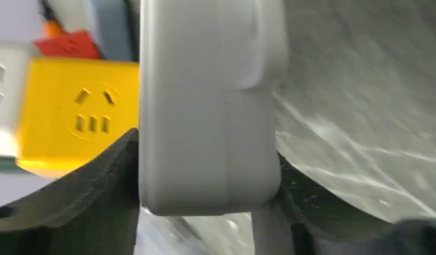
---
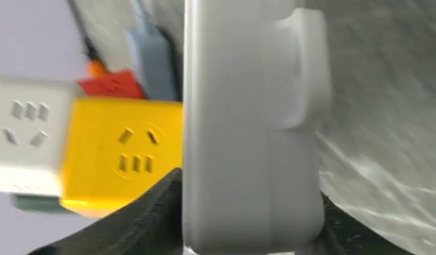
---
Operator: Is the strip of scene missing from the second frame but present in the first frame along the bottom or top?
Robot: Bottom
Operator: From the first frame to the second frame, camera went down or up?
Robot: Up
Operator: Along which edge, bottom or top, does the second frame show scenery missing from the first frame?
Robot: Top
